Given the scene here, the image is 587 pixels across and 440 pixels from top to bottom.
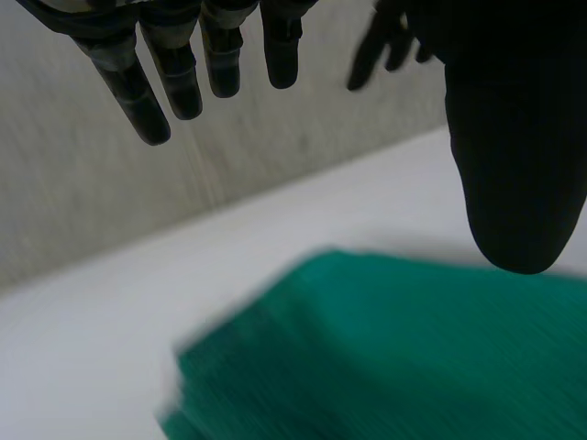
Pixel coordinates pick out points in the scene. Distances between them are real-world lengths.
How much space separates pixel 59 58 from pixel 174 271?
36.9 centimetres

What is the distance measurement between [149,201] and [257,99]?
0.882 feet

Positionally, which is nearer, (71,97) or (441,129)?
(71,97)

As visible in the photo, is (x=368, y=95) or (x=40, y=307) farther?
(x=368, y=95)

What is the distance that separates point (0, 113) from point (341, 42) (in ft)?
1.93

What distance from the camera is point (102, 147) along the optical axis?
0.58 meters

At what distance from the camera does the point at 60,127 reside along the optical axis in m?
0.55

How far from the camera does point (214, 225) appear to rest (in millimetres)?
606

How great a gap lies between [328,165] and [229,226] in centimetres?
28.3

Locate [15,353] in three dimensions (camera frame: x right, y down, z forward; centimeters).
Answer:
(-29.2, 13.6, 37.3)

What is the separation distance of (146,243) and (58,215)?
0.14m

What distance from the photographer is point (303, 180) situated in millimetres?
732

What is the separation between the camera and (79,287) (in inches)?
19.82

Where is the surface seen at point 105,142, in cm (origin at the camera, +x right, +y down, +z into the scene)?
(-30.5, -13.1, 58.0)

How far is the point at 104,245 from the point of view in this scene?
61.1 centimetres

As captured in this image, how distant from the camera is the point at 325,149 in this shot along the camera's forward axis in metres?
0.75

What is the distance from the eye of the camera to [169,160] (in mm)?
626

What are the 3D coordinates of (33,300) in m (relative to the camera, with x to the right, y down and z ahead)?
(-0.370, 0.110, 0.506)

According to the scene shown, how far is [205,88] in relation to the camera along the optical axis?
622mm

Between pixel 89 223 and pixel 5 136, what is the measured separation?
169 millimetres

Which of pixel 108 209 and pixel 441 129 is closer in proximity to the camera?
pixel 108 209
